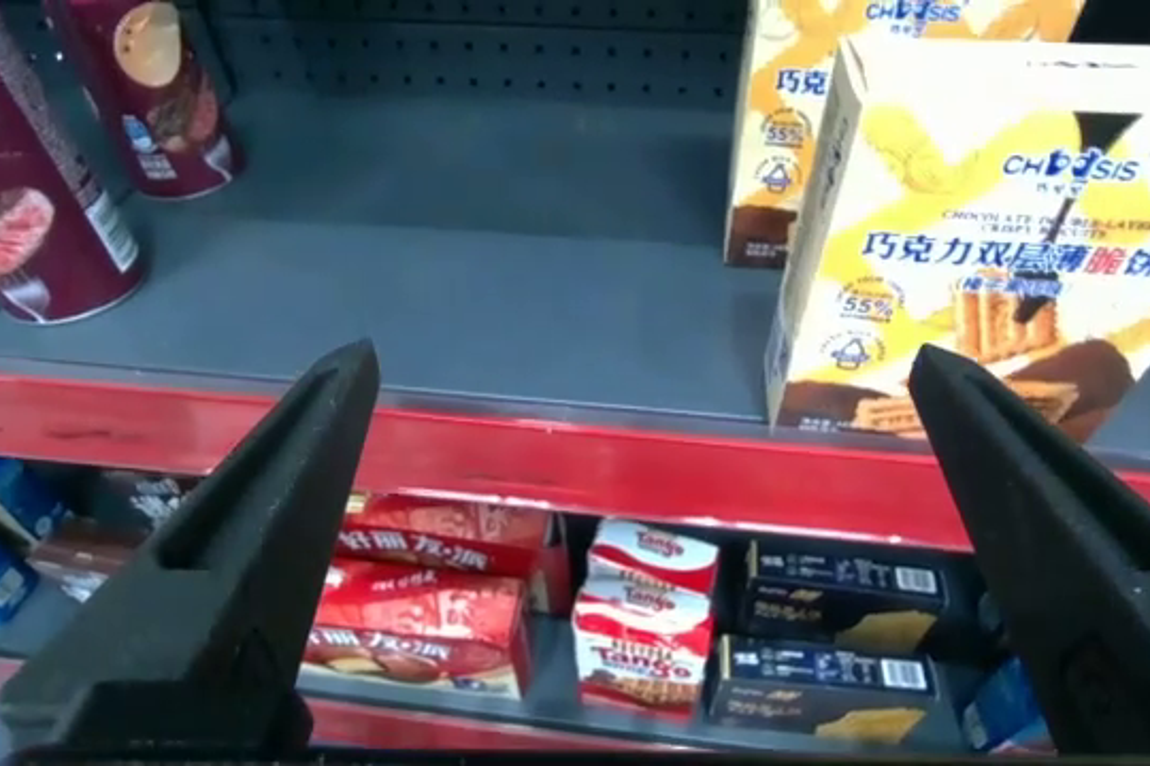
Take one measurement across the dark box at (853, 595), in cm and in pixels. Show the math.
Actual size ≈ 20.8 cm
Edges: (745, 584), (976, 609)
Apparent size = √((976 − 745)² + (609 − 584)²) = 232 px
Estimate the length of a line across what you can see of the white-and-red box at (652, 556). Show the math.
Actual size ≈ 9.9 cm
Edges: (592, 546), (716, 567)
Apparent size = √((716 − 592)² + (567 − 546)²) = 126 px
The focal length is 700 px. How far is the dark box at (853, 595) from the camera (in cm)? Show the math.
Depth = focal length × actual size ÷ apparent size = 700 × 20.8 ÷ 232 = 62.8 cm
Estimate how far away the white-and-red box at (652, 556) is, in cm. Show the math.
Depth = focal length × actual size ÷ apparent size = 700 × 9.9 ÷ 126 = 55.0 cm
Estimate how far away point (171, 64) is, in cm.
37.0
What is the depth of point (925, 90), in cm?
17.8
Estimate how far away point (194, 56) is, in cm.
38.6
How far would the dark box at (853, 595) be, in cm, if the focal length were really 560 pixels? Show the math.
Depth = focal length × actual size ÷ apparent size = 560 × 20.8 ÷ 232 = 50.2 cm
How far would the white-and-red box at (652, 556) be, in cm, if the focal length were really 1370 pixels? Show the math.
Depth = focal length × actual size ÷ apparent size = 1370 × 9.9 ÷ 126 = 107.6 cm
